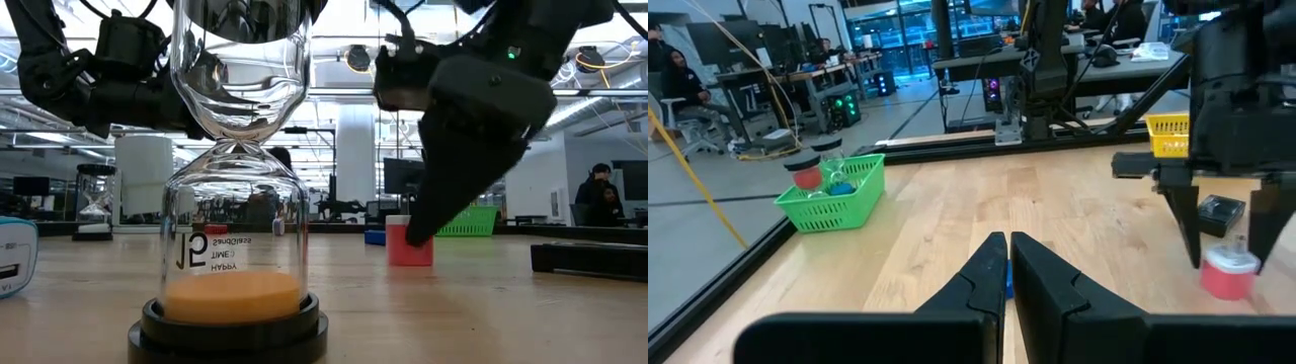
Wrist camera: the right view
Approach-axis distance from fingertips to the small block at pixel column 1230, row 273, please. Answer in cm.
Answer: 11.8 cm
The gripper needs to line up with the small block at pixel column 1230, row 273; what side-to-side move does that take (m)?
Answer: 0.189 m right
